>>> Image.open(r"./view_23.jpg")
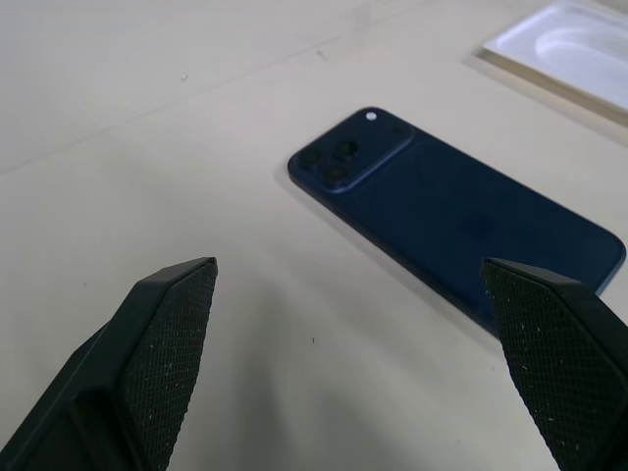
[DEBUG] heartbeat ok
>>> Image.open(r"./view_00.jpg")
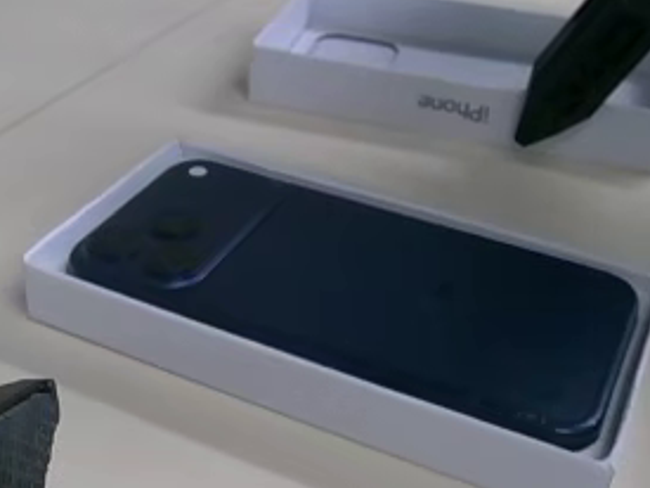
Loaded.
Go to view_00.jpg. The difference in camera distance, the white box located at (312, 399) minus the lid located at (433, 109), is -15.6 centimetres.
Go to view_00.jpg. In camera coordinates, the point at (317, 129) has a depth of 40.2 centimetres.
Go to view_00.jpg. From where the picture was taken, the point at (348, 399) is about 23.9 centimetres away.
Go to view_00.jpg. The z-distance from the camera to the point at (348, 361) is 24.2 centimetres.
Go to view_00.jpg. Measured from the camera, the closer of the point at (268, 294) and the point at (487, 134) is the point at (268, 294).
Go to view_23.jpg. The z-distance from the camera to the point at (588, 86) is 24.3 centimetres.
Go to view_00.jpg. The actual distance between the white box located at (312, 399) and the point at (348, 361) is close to 1.4 centimetres.
